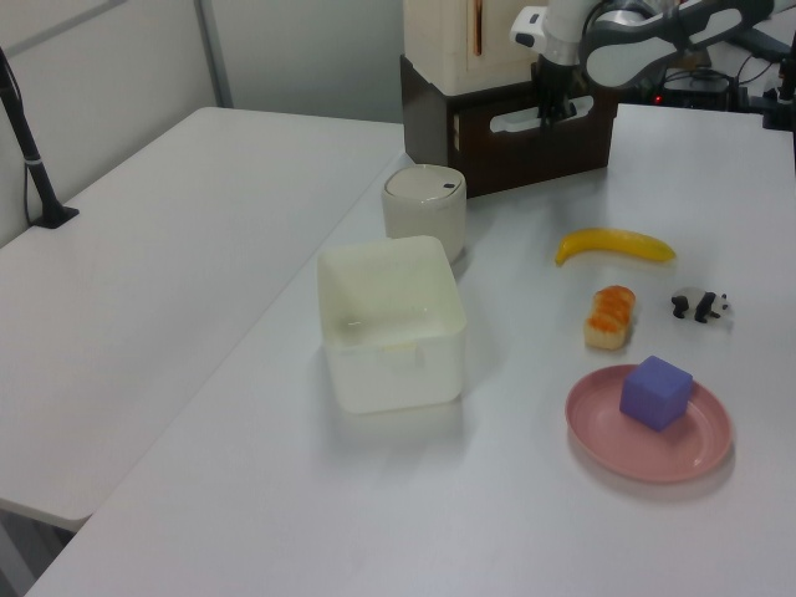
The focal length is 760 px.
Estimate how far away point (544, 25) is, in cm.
116.5
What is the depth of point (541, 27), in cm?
117.3
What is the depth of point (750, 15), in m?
0.93
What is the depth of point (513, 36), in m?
1.20
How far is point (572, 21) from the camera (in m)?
1.12
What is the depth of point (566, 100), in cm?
126.2
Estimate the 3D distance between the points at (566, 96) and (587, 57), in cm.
20.6
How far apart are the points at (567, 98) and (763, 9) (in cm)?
37.7
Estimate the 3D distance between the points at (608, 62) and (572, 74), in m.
0.19
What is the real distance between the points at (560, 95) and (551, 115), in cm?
5.6
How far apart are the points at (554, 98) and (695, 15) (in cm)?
34.9
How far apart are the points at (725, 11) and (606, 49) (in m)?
0.15
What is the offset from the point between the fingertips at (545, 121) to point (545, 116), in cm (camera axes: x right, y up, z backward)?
-0.6, 0.1, 3.2
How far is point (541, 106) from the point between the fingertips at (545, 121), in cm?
3.8
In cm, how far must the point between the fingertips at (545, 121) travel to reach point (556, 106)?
5.1
